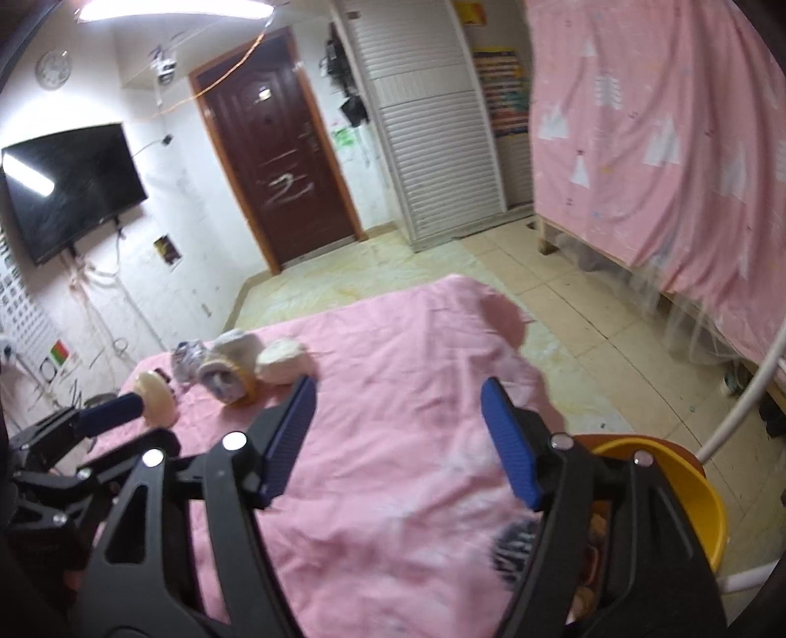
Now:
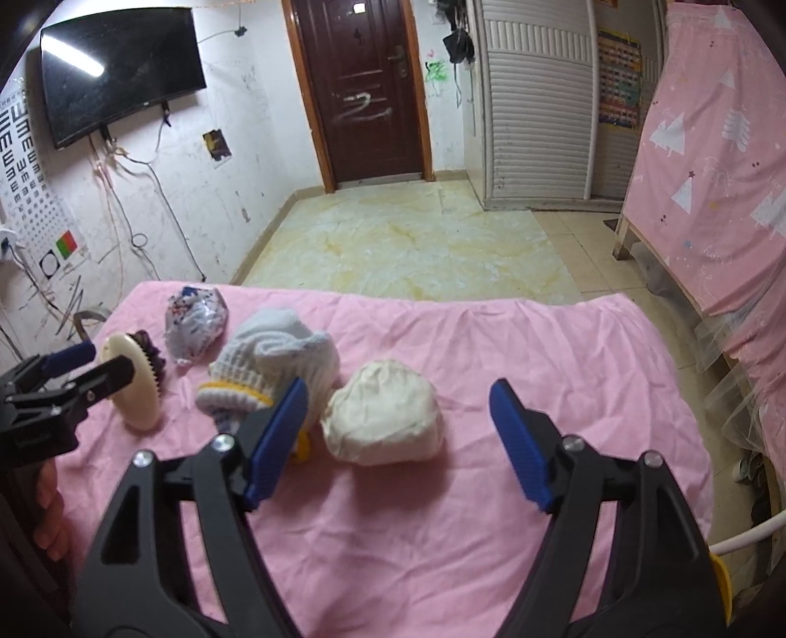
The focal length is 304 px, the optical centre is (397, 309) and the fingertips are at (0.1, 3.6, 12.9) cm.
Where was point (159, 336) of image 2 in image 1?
[169, 372]
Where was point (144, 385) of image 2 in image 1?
[166, 397]
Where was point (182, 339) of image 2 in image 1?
[183, 370]
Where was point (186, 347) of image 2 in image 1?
[187, 375]
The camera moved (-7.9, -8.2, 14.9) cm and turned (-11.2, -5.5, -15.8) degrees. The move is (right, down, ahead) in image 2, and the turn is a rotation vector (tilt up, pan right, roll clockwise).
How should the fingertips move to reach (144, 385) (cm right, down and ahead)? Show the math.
Same point in image 1: (166, 397)
Lens distortion: too large to triangulate
Estimated depth ≈ 15.0 cm
Right of the camera ≈ -17.6 cm
Down from the camera ≈ 5.3 cm
From the fingertips = (right, down, depth) − fingertips = (-17.6, 5.3, 15.0) − (0.1, 3.6, 12.9) = (-17.7, 1.7, 2.1) cm
Between the fingers? no
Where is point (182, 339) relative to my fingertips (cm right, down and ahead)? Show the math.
Same point in image 1: (183, 370)
Lens distortion: too large to triangulate
Estimated depth ≈ 19.4 cm
Right of the camera ≈ -17.0 cm
Down from the camera ≈ 2.4 cm
From the fingertips = (right, down, depth) − fingertips = (-17.0, 2.4, 19.4) − (0.1, 3.6, 12.9) = (-17.1, -1.2, 6.5) cm
Between the fingers? no
